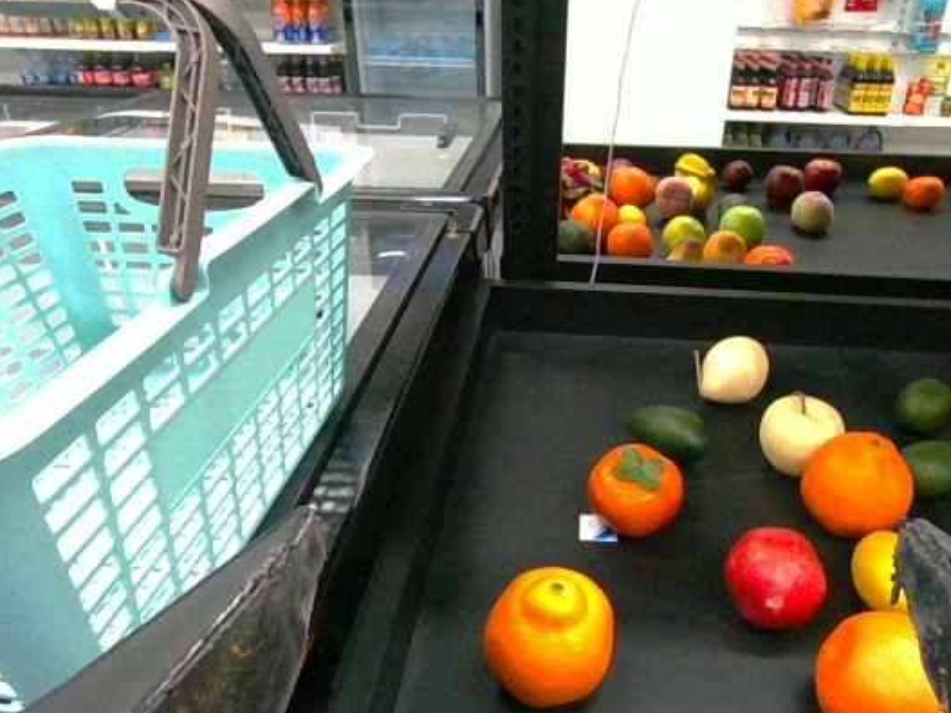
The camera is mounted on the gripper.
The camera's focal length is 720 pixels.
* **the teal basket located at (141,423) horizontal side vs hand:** left
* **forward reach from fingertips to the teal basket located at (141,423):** 16 cm
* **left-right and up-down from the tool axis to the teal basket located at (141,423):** left 17 cm; down 9 cm
